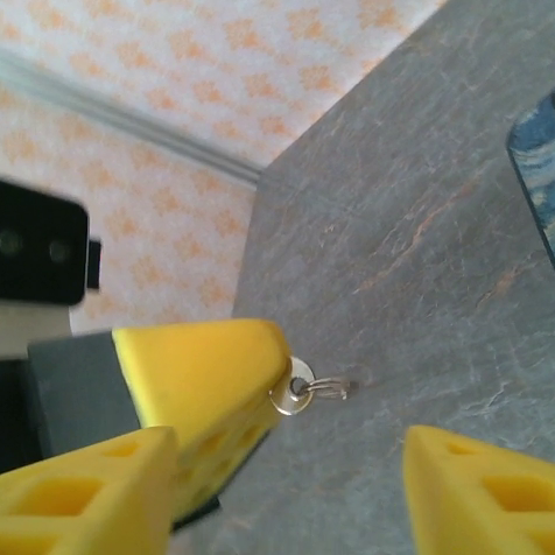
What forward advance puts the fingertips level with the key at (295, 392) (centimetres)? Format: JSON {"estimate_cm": 2.5}
